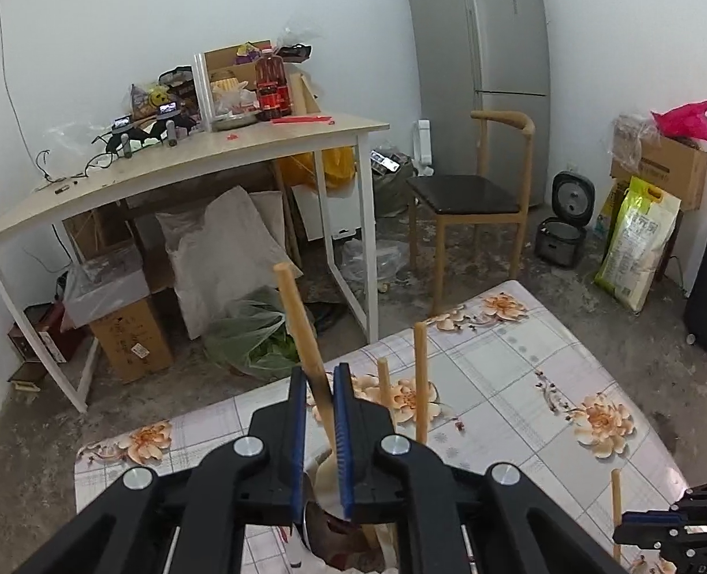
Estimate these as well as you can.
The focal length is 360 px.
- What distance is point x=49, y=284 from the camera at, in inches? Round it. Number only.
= 58
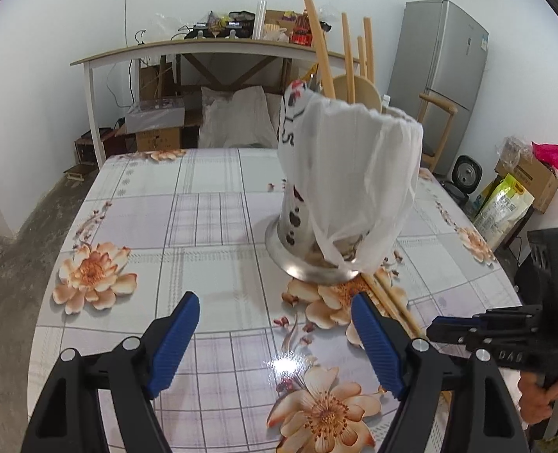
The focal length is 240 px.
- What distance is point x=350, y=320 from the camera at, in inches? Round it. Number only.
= 8
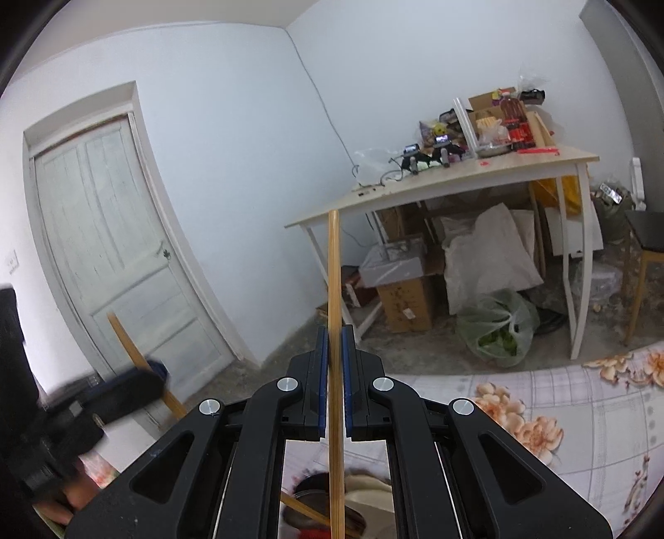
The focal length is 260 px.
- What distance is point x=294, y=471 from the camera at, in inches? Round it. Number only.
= 12
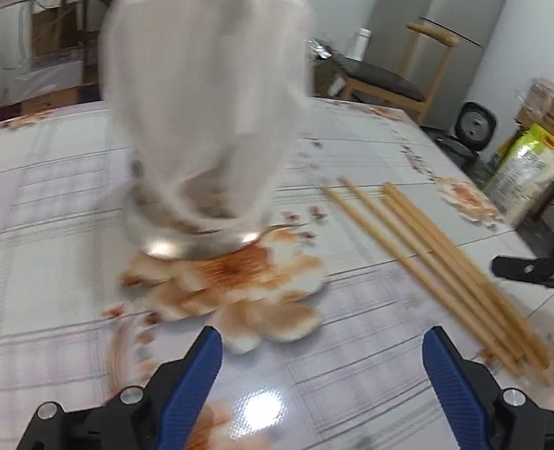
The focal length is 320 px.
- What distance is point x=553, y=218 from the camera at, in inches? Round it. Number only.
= 53
